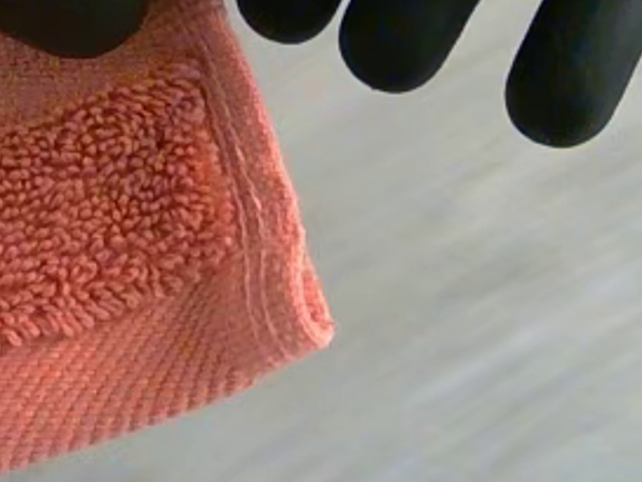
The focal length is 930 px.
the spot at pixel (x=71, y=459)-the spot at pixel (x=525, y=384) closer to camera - the spot at pixel (x=71, y=459)
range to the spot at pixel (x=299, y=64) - 55.0 cm
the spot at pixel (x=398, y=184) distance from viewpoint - 58.8 cm
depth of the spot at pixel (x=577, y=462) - 67.8 cm
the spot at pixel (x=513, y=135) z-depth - 60.5 cm
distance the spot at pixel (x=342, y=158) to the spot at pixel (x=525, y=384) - 20.7 cm
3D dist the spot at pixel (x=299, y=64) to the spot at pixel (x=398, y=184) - 10.0 cm
